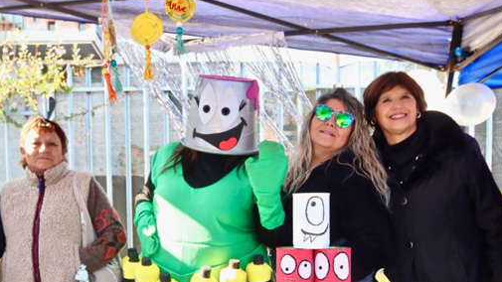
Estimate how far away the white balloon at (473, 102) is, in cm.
328.7
